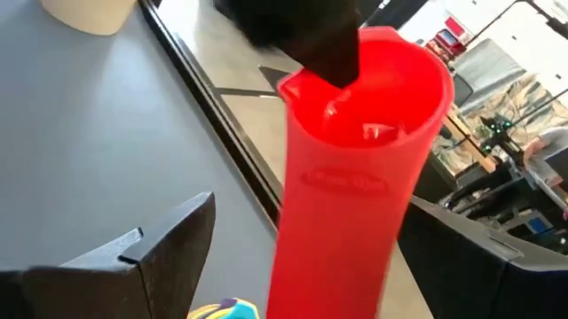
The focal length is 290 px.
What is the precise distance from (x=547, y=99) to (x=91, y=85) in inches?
151.07

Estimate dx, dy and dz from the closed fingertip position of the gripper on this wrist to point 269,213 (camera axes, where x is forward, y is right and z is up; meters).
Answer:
(0.281, -0.031, -0.054)

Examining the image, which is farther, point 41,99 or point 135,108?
point 135,108

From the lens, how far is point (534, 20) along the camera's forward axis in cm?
284.9

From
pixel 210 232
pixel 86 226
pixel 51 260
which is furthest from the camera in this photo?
pixel 86 226

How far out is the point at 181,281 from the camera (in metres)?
0.08

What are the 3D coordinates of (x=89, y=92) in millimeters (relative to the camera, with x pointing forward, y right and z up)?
(327, -224, 78)

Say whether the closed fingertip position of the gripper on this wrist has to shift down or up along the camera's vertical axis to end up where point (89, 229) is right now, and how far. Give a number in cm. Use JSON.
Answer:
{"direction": "down", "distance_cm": 4.1}

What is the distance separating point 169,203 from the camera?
309 mm

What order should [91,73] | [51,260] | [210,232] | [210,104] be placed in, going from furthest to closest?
[210,104]
[91,73]
[51,260]
[210,232]

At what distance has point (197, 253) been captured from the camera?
0.09 m

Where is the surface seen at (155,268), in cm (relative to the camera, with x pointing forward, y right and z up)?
(6.5, -2.9, -2.5)

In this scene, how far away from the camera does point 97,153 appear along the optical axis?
29.0cm

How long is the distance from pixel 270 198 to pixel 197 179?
9.9cm

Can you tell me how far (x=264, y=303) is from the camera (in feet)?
1.00

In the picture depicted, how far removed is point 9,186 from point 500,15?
13.122 ft

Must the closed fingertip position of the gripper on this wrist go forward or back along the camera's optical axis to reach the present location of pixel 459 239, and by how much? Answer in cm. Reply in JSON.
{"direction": "back", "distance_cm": 3.9}

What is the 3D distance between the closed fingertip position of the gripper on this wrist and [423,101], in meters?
0.07

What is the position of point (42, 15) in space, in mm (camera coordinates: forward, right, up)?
(352, -299, 180)

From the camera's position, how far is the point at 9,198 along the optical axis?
0.729ft

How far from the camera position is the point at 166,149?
0.35 m

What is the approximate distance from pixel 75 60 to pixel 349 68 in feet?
1.23

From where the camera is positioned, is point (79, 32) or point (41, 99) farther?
point (79, 32)

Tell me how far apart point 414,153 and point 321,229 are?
0.172ft

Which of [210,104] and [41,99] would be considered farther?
[210,104]

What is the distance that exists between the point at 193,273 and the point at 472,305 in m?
0.07

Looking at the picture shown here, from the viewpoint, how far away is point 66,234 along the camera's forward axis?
232 mm
